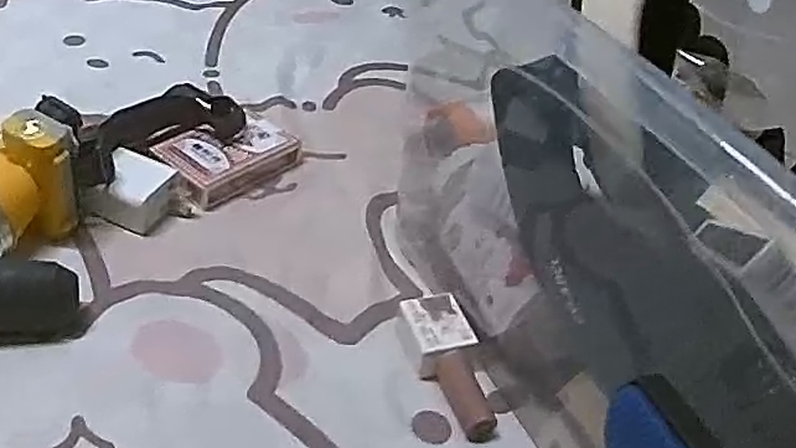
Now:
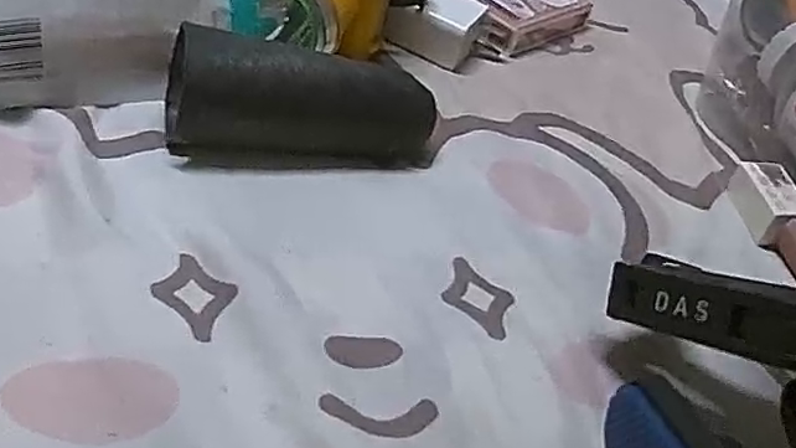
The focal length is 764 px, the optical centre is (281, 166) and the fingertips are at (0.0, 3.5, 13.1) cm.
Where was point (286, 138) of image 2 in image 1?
out of view
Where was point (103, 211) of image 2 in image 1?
out of view
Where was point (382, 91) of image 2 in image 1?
[24, 285]
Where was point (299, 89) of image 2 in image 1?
out of view
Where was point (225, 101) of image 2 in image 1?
out of view
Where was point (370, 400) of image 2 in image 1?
out of view
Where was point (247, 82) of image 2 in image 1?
out of view
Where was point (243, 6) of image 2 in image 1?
out of view
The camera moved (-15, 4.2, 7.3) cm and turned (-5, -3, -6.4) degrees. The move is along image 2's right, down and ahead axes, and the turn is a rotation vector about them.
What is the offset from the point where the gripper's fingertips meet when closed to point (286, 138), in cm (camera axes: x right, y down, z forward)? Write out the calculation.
Match in image 1: out of view, so can't triangulate
Depth ≈ 28.7 cm
Right of the camera = (x − centre x) × depth ÷ focal length = (286 − 281) × 28.7 ÷ 764 = 0.2 cm
Down from the camera = (y − centre y) × depth ÷ focal length = (138 − 166) × 28.7 ÷ 764 = -1.1 cm
From the fingertips = (right, down, depth) − fingertips = (0.2, -1.1, 28.7) − (0.0, 3.5, 13.1) = (0.2, -4.6, 15.6) cm
Would closing now pinch that exact spot? no
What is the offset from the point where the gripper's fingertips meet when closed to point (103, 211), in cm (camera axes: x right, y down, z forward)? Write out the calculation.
Match in image 1: out of view, so can't triangulate
Depth ≈ 25.7 cm
Right of the camera = (x − centre x) × depth ÷ focal length = (103 − 281) × 25.7 ÷ 764 = -6.0 cm
Down from the camera = (y − centre y) × depth ÷ focal length = (211 − 166) × 25.7 ÷ 764 = 1.5 cm
From the fingertips = (right, down, depth) − fingertips = (-6.0, 1.5, 25.7) − (0.0, 3.5, 13.1) = (-6.0, -2.0, 12.6) cm
Would closing now pinch that exact spot? no
